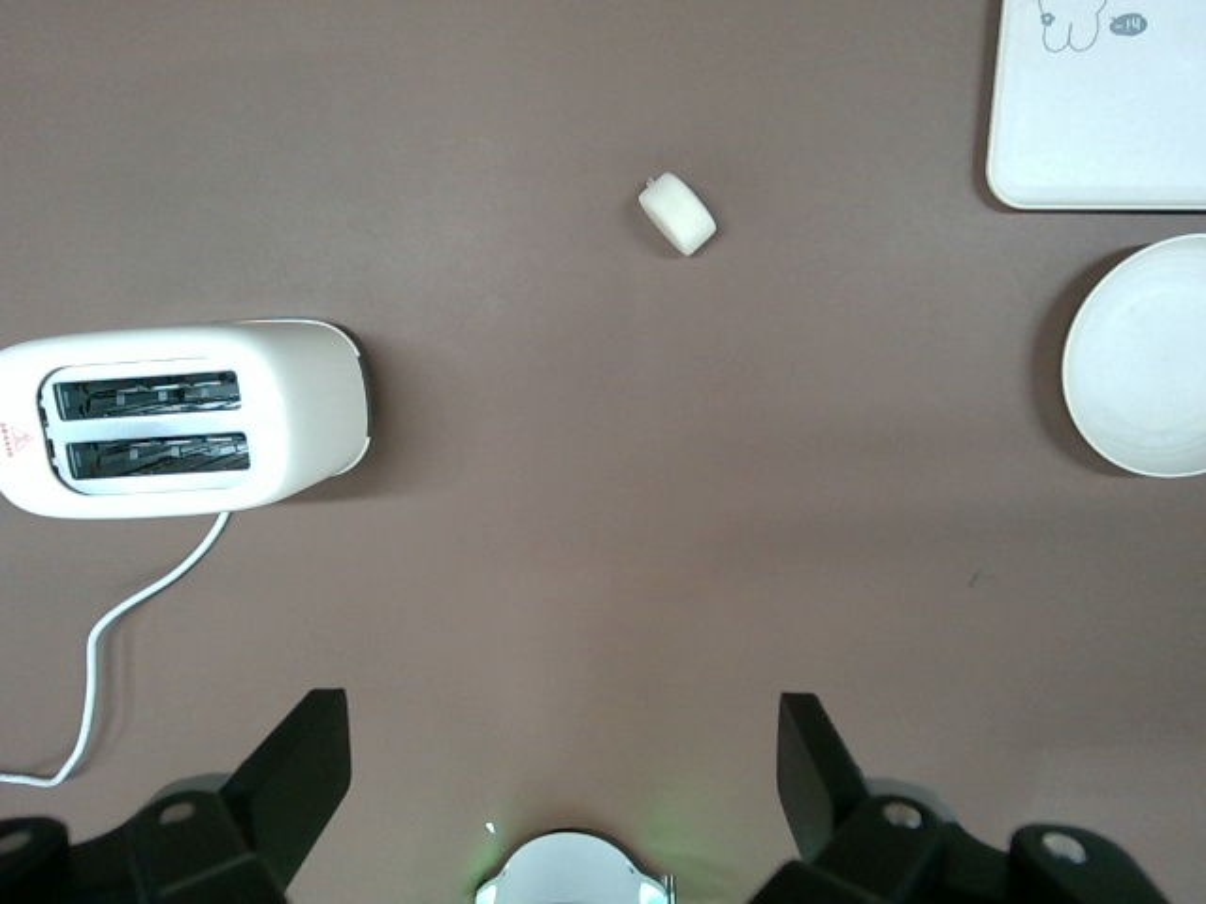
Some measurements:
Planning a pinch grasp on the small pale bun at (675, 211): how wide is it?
0.040 m, roughly.
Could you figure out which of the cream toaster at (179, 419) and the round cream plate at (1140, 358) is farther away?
The round cream plate is farther.
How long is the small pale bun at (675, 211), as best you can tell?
close to 0.068 m
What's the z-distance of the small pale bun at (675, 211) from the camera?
Looks like 0.570 m.
